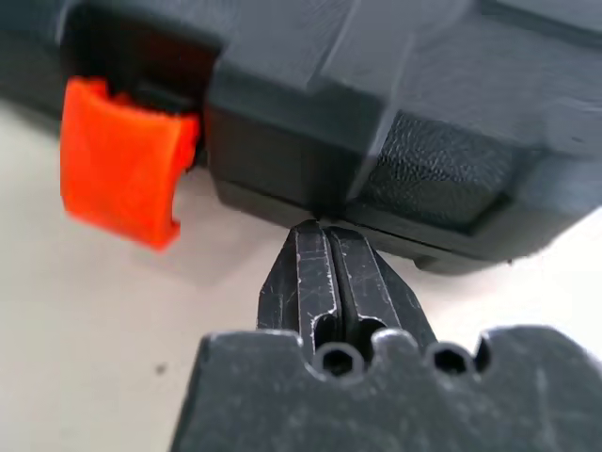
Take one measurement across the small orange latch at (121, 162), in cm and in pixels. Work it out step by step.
Actual span ~ 2.7 cm
Endpoints: (61, 149), (180, 175)
Span in the image = sqrt((180 - 61)**2 + (175 - 149)**2) = 122 px
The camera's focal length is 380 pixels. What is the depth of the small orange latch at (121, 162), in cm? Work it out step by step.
Distance from the camera = focal length * actual span / span in the image = 380 * 2.7 / 122 = 8.4 cm
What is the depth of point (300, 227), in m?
0.086
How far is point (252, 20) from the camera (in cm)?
7.4
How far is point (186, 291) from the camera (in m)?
0.117
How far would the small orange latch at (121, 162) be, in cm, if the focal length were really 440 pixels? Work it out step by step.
Distance from the camera = focal length * actual span / span in the image = 440 * 2.7 / 122 = 9.7 cm
